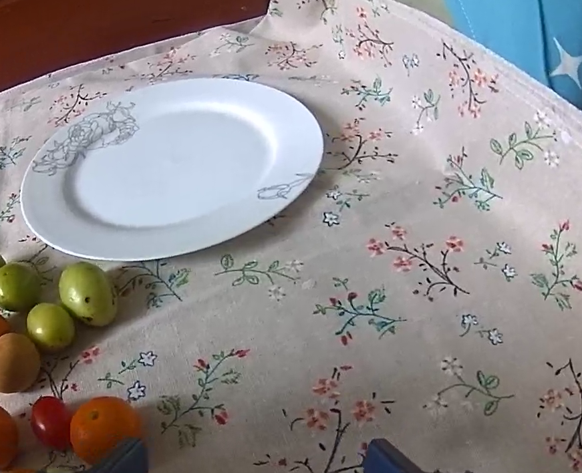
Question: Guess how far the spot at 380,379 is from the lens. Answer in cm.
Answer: 21

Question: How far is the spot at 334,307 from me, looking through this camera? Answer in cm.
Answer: 24

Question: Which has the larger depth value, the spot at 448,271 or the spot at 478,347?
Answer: spot at 448,271

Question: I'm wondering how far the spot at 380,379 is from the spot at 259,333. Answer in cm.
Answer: 6

